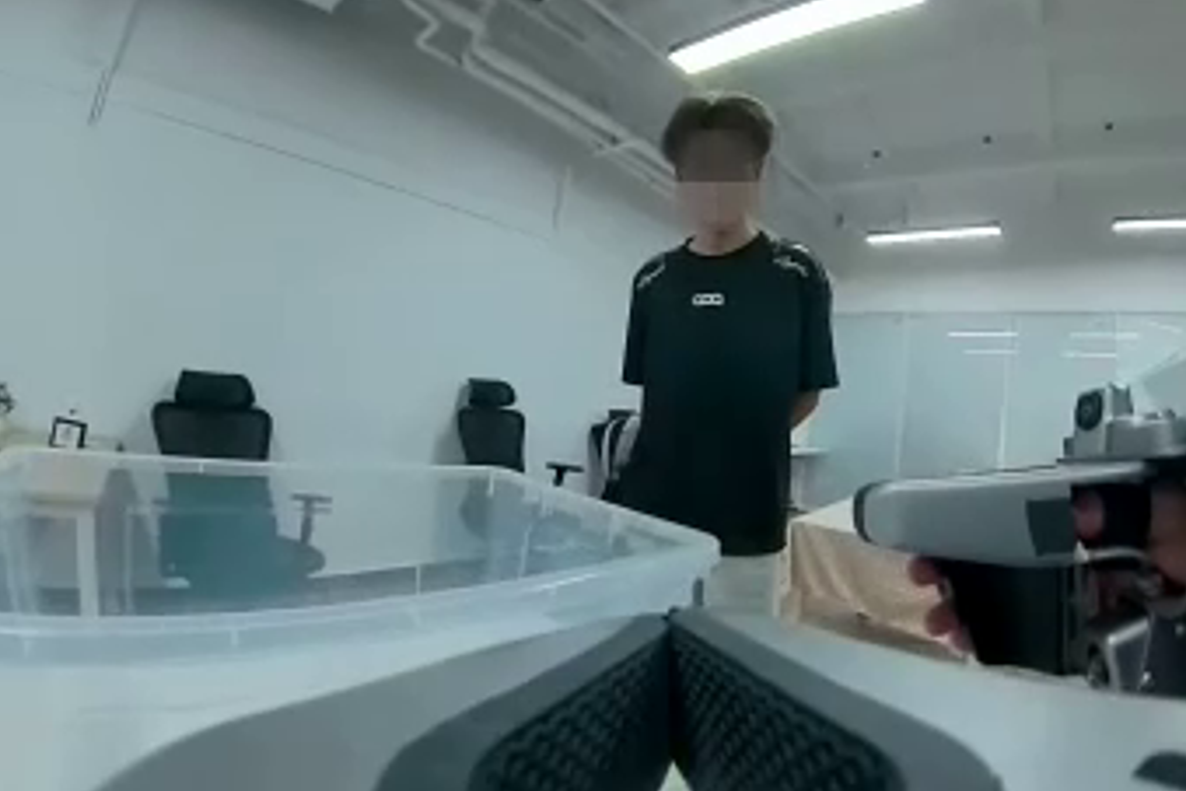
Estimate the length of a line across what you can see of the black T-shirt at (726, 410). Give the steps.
Real size ≈ 61.9 cm
Edge pixels: (720, 540), (735, 253)
Size in the image = √((735 - 720)² + (540 - 253)²) = 287 px
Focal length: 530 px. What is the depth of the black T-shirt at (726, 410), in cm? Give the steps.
Distance = focal length · real size / size in the image = 530 · 61.9 / 287 = 114.3 cm
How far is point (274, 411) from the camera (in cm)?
214.5
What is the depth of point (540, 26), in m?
2.877
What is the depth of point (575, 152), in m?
3.595
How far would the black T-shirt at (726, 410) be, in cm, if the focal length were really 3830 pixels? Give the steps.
Distance = focal length · real size / size in the image = 3830 · 61.9 / 287 = 826.1 cm
